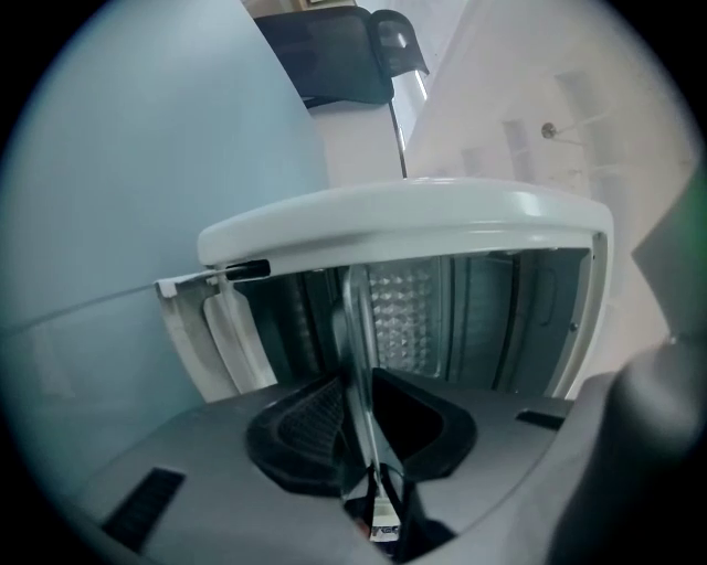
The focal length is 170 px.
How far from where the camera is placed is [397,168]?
0.44m

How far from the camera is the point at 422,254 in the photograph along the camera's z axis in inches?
2.90

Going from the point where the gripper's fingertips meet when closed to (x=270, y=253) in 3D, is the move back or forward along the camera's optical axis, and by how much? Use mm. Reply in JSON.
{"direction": "back", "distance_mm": 46}

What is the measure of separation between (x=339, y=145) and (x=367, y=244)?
556mm

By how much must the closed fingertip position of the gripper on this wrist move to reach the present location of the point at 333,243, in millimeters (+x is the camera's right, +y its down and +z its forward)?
(-16, -70, -49)

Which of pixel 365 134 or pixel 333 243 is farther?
pixel 365 134

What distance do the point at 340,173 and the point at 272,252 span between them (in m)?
0.51

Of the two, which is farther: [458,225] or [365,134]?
[365,134]

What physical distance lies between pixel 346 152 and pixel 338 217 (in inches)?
21.25

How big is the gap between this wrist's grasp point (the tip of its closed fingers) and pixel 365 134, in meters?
0.60

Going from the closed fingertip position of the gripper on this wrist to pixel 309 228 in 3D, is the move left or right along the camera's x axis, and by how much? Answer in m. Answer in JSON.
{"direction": "left", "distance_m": 0.024}

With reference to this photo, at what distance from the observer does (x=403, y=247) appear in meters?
0.07

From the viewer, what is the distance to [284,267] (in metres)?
0.08

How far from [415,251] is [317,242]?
4.1 centimetres

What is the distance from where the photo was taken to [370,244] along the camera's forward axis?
0.06m

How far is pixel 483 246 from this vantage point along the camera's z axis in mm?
70

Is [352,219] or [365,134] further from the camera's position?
[365,134]

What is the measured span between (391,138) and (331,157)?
194mm

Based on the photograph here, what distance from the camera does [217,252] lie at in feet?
0.25

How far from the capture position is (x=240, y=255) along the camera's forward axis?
0.08 metres

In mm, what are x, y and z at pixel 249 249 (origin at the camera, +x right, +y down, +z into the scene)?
(-47, -16, 66)

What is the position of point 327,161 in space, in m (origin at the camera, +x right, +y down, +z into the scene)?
(-0.086, -0.387, 0.441)

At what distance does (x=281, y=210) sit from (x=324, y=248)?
0.02 metres

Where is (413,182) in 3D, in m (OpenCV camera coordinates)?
(0.020, -0.036, 0.051)

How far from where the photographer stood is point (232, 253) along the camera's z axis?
77 millimetres
